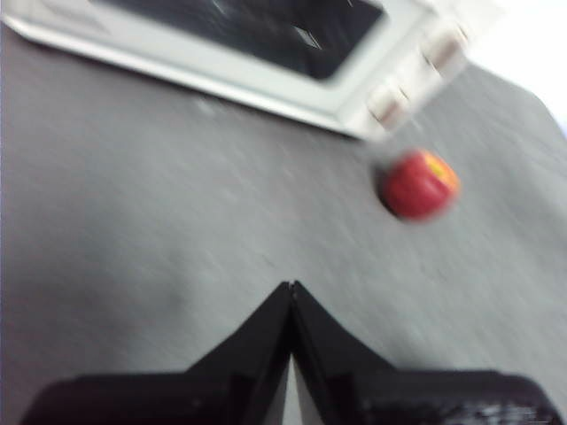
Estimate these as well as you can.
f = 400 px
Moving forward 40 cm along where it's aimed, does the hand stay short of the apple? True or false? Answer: false
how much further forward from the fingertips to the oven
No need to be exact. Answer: ~27 cm
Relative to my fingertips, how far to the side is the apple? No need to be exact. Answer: right by 13 cm
